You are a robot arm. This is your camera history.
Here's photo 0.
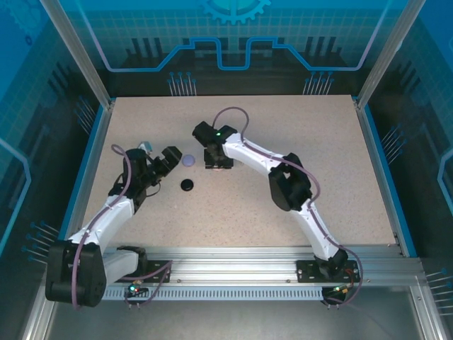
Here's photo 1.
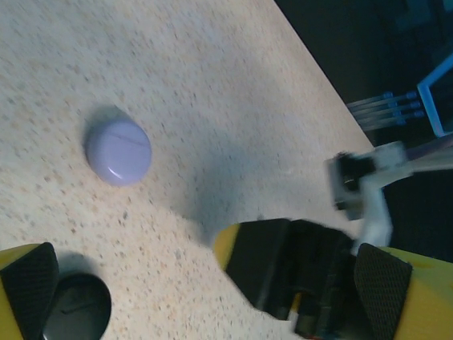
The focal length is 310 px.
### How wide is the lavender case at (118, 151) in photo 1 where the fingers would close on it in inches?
1.9 inches

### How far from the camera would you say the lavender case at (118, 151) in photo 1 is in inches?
8.6 inches

